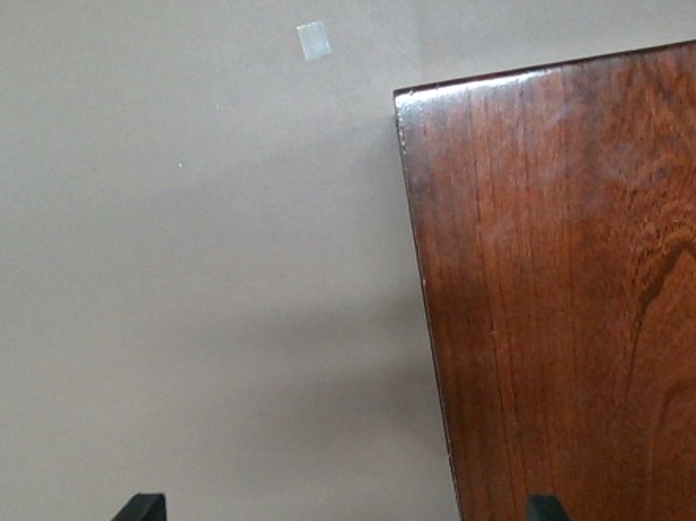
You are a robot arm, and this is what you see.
Determine whether the surface at column 227, row 116 is located at a distance greater than 1.4 m from the camera. Return a boolean.
=> False
Can you estimate how far the surface at column 260, row 287 is from the surface at column 121, row 228 in m? Tell me briefly.
=> Estimated: 0.141 m.
which is nearer, the surface at column 489, row 149 or the surface at column 107, row 377
Answer in a sentence.
=> I'd say the surface at column 489, row 149.
Report the depth value at the surface at column 260, row 287. Report lengths in m. Tell me briefly.
=> 0.589 m or so.
Find the depth of the surface at column 654, row 40. Report lengths in m. Tell me briefly.
=> 0.530 m or so.
How far does the camera sit from the surface at column 74, row 366 in m? Tell me briefly.
=> 0.614 m from the camera.
